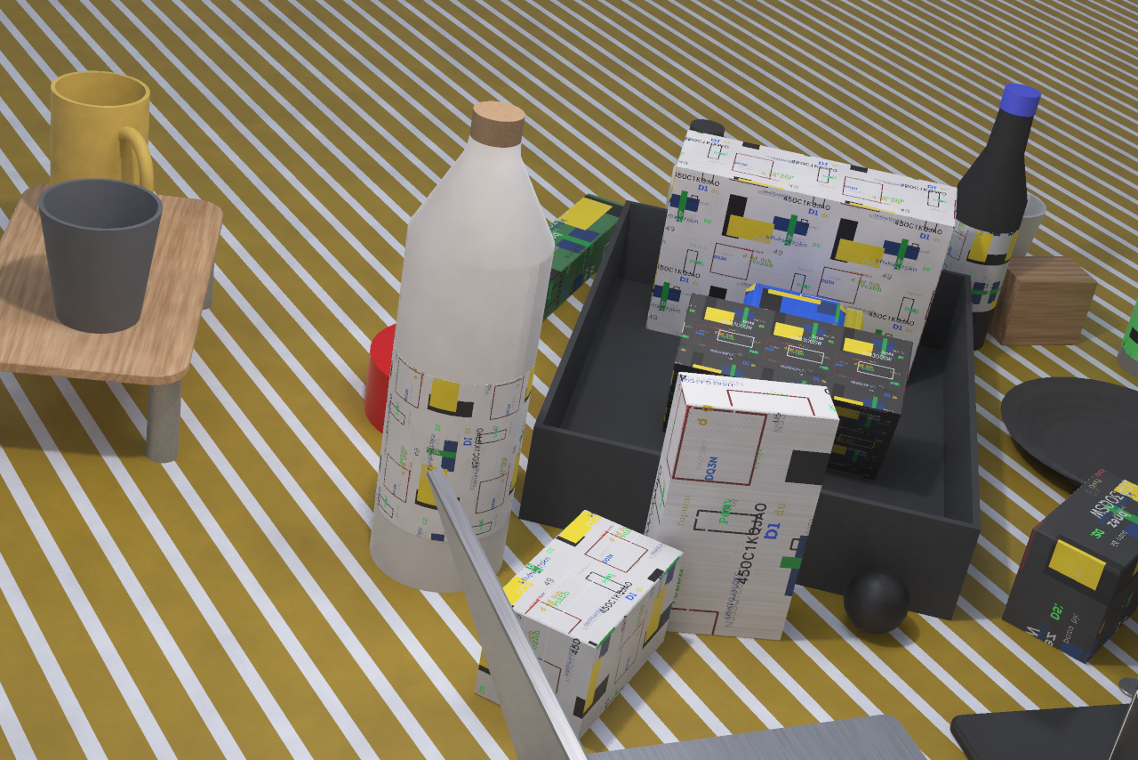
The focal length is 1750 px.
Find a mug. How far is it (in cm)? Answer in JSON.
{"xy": [100, 128], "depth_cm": 124.1}
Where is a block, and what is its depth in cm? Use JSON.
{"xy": [1042, 302], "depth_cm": 153.6}
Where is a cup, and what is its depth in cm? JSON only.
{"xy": [96, 257], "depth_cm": 113.7}
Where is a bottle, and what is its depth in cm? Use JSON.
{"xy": [462, 355], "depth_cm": 103.0}
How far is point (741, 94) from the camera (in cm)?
200.9
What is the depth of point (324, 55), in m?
1.911
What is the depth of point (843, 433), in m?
1.270
